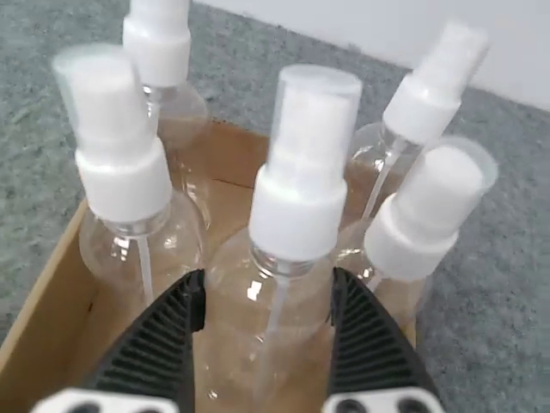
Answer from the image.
(1) distance from camera to the spot at [493, 363]? Report lengths in centimeters.
Solution: 27.9 centimeters.
(2) How do the spot at [62, 164] and the spot at [54, 376] compare, which is closer to the camera?
Solution: The spot at [54, 376].
(3) Find the real distance, not the image one, between the spot at [62, 164] and the spot at [500, 364]. Report lengths in centimeters.
Solution: 36.6 centimeters.
